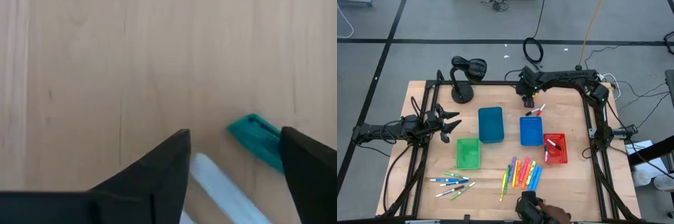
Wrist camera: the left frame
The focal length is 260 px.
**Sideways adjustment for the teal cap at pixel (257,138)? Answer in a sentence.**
Taken left-right from the claw, the teal cap at pixel (257,138) is located 1.0 cm to the right.

